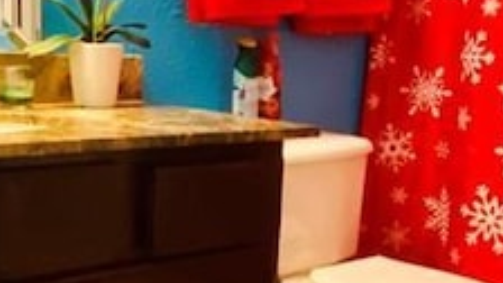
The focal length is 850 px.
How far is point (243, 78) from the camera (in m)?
1.911
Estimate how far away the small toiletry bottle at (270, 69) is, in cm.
196.2
